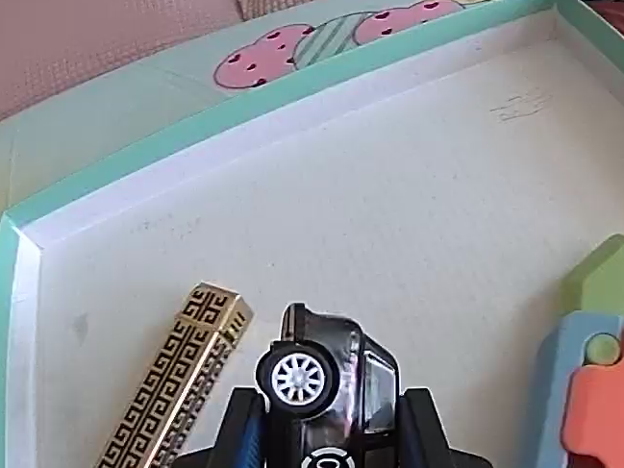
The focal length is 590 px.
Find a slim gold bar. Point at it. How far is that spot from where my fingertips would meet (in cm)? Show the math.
Where the fingertips would meet: pixel (328, 414), depth ≈ 12.9 cm
Slim gold bar: pixel (173, 388), depth ≈ 19.1 cm
Ahead = object depth − fingertip depth = 19.1 − 12.9 = 6.2 cm
Right of the fingertips ≈ -5.1 cm
Down from the fingertips ≈ 1.0 cm
Distance = √(ahead² + right² + down²) = √(6.2² + (-5.1)² + 1.0²) = 8.1 cm
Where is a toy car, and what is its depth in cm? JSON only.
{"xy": [326, 456], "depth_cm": 10.6}
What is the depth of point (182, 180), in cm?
27.2
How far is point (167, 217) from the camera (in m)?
0.26
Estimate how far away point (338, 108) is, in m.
0.27
